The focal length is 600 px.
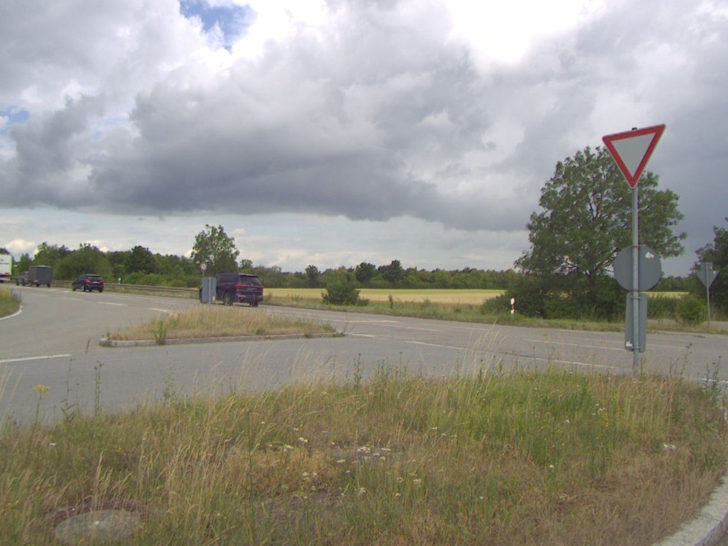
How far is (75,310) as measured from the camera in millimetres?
20051

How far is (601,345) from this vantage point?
581 inches

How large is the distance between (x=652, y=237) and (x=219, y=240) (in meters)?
36.0

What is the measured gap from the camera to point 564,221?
3139 cm

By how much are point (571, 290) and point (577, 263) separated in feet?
11.7

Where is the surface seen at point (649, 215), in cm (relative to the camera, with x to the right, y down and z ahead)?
(1366, -270, 3076)

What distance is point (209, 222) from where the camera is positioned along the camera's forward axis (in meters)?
55.0

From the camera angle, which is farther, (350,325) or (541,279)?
(541,279)

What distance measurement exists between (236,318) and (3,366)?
20.8ft

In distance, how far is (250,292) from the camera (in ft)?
105

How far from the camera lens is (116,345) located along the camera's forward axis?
1088 cm

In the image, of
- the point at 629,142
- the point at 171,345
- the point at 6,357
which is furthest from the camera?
the point at 171,345

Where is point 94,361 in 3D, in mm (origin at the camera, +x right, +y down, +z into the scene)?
(-4277, 1352, 9032)

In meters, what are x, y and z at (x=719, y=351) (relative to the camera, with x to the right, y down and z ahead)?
(7.97, 1.70, 14.61)

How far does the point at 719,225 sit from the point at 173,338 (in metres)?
40.9

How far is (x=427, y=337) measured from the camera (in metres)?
14.4

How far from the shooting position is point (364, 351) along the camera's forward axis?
36.8ft

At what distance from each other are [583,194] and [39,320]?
2583 cm

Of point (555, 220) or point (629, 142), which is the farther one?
point (555, 220)

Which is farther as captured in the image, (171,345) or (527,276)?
(527,276)

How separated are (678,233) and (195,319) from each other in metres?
25.6

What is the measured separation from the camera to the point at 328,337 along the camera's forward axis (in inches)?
523

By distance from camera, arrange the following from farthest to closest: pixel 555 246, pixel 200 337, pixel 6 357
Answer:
pixel 555 246
pixel 200 337
pixel 6 357
